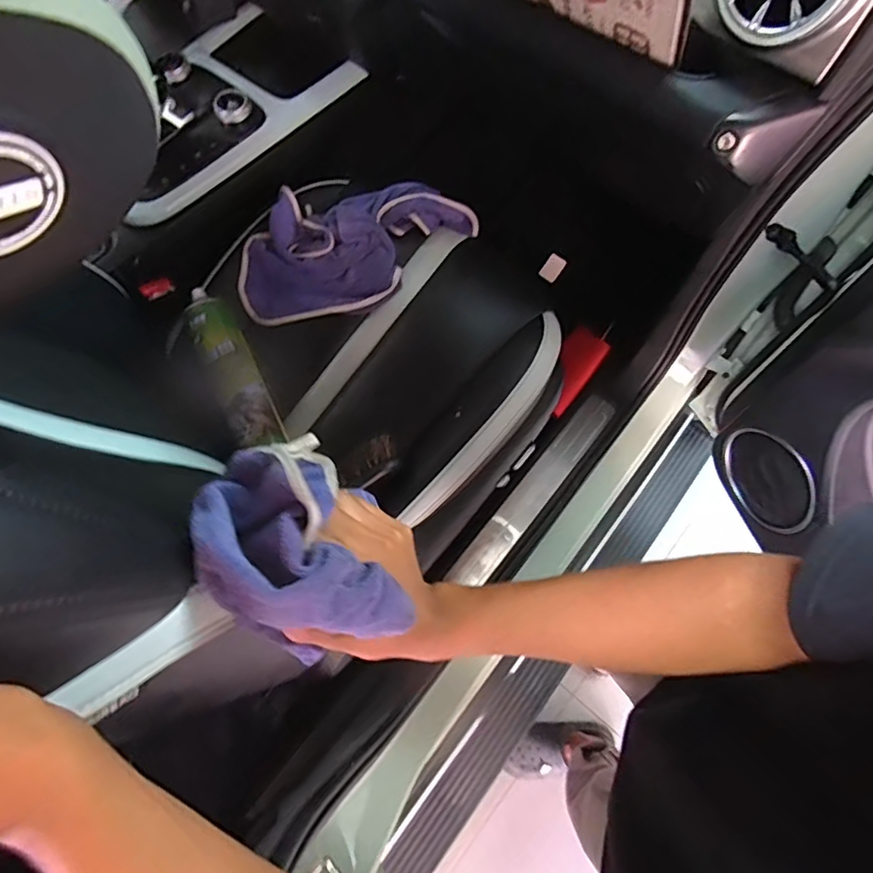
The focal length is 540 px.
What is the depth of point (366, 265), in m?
0.752
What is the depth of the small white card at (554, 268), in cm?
114.4
